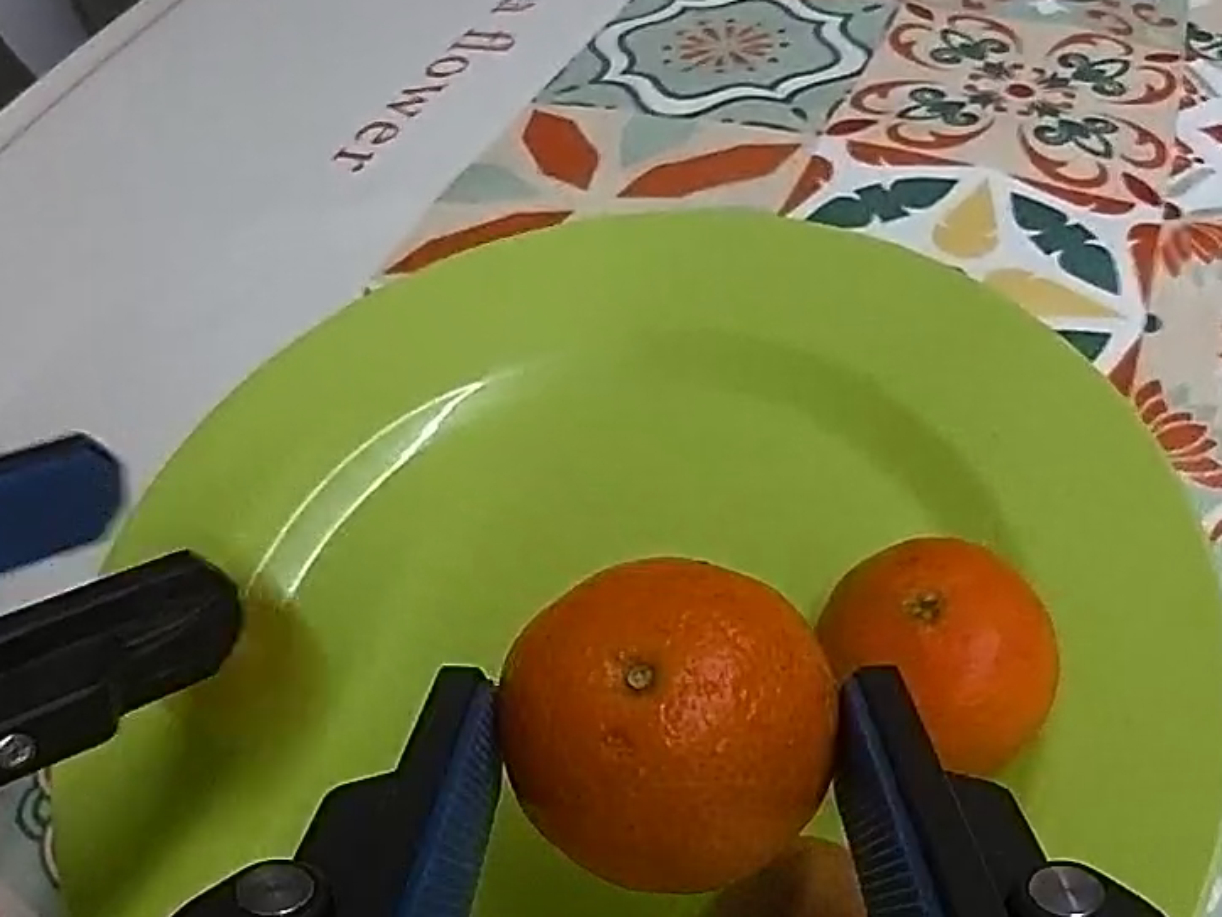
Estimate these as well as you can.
Query: Switching this landscape shot to portrait by rotating it 90 degrees to the left, is the large orange at x=665, y=699 below or above the small orange at x=937, y=608?
A: below
B: above
Result: A
Query: If you average the pixel positions of the large orange at x=665, y=699 and the small orange at x=937, y=608, is the result to the left or right of the large orange at x=665, y=699?
A: left
B: right
Result: B
